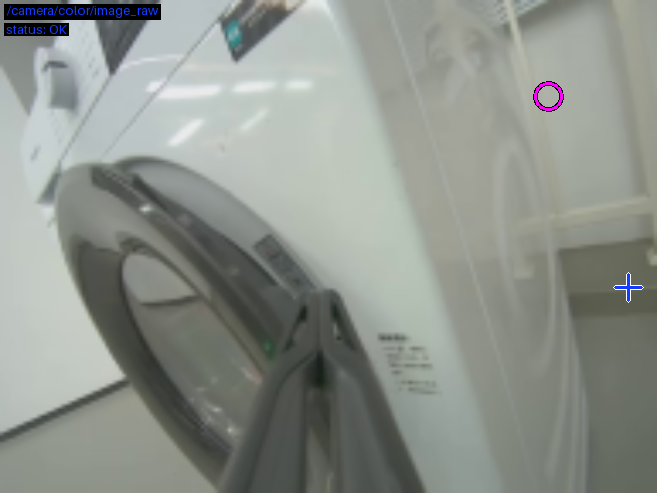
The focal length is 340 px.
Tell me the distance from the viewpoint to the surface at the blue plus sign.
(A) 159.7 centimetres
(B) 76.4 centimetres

B

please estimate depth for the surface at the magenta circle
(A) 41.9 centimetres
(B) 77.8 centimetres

B

